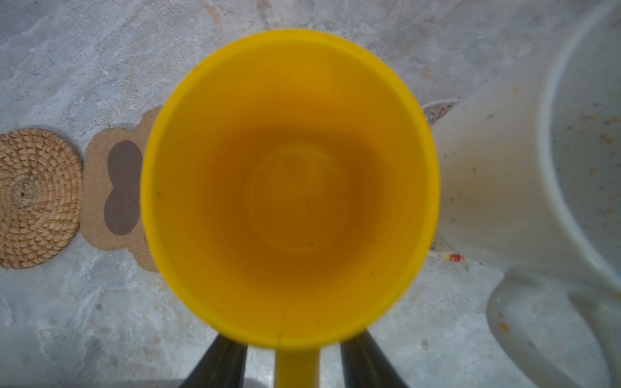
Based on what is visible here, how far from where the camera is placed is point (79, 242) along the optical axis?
176 mm

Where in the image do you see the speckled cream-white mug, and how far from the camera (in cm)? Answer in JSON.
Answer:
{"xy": [497, 187], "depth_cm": 7.1}

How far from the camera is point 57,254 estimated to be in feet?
0.58

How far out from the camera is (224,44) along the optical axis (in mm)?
178

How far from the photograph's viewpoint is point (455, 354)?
5.78 inches

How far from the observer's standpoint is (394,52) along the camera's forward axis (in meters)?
0.17

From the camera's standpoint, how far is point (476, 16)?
6.38 inches

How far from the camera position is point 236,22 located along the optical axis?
17.8cm

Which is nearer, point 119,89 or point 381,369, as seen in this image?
point 381,369

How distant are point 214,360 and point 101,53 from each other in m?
0.24

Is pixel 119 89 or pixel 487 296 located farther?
pixel 119 89

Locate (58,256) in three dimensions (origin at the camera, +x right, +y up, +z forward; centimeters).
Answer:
(-19.1, -4.8, 17.6)

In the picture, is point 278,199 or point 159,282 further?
point 159,282

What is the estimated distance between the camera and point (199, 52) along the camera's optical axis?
17.9 cm

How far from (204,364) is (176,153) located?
0.06 m

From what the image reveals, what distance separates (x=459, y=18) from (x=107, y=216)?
30.2 centimetres

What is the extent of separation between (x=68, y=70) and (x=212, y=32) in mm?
130

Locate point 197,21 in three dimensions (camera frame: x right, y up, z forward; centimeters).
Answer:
(-8.0, 13.5, 18.1)
